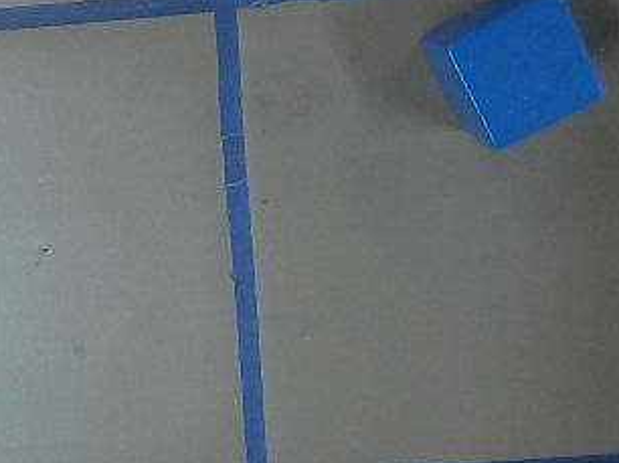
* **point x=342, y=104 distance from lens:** 427 mm
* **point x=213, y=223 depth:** 436 mm
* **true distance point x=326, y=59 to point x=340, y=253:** 91 mm
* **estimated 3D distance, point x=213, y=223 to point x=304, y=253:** 45 mm
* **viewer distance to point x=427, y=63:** 425 mm
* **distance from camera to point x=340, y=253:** 445 mm
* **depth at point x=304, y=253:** 444 mm
